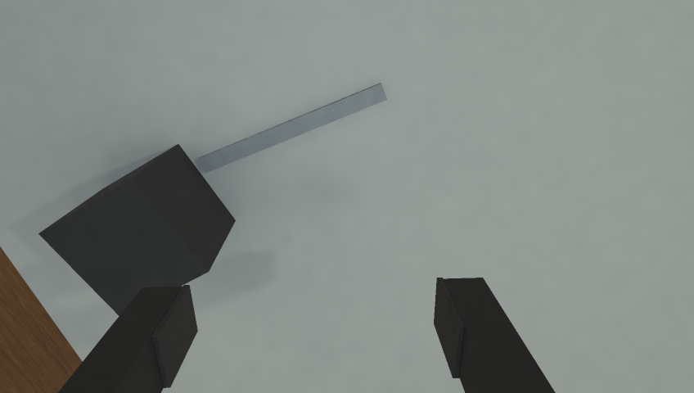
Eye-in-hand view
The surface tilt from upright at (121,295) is 90°.
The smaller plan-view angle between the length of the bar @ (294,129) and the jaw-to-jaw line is 21°.
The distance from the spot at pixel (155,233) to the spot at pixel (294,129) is 3 inches.
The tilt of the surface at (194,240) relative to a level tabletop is 90°.
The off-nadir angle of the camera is 23°.
